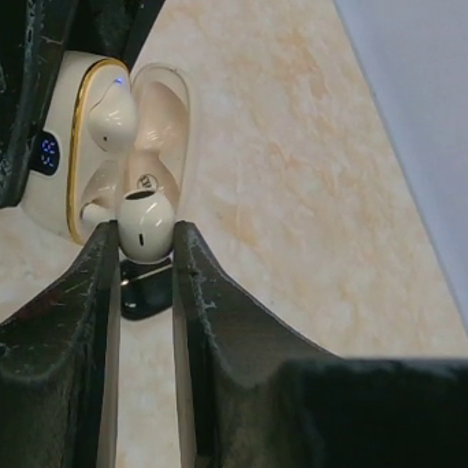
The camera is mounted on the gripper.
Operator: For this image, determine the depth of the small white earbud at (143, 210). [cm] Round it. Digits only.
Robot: 14
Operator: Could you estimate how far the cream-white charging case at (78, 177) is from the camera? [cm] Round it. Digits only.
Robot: 16
